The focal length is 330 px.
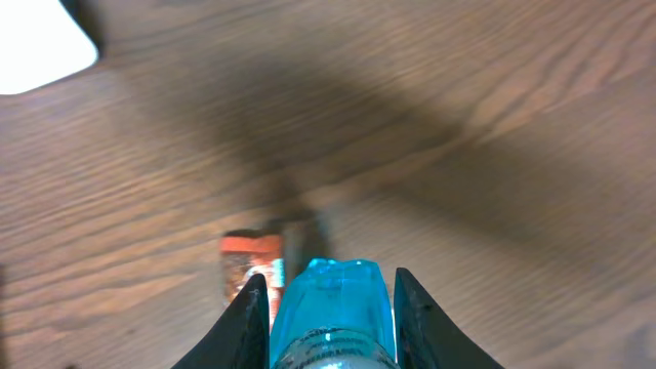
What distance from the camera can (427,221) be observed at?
0.27 meters

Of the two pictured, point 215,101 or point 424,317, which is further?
point 215,101

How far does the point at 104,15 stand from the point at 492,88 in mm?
363

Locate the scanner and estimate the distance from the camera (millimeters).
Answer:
(37,41), 243 millimeters

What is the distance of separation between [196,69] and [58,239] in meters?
0.17

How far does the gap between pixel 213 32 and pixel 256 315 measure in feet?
0.98

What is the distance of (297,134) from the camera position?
281mm

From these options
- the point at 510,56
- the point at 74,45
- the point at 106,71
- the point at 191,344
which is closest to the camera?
the point at 191,344

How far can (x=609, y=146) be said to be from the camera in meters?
0.29

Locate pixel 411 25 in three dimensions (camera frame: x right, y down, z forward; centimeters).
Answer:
(8.3, -15.1, 31.7)

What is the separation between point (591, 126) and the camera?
0.30 metres

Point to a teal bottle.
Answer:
(333, 306)

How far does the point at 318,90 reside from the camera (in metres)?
0.29

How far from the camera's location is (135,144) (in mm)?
272

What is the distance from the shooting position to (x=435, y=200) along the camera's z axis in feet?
0.90

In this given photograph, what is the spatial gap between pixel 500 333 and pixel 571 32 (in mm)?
295

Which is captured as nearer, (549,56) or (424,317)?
(424,317)

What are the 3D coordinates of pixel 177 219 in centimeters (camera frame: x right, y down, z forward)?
(-11.4, 2.9, 25.7)

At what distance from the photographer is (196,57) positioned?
0.29 metres
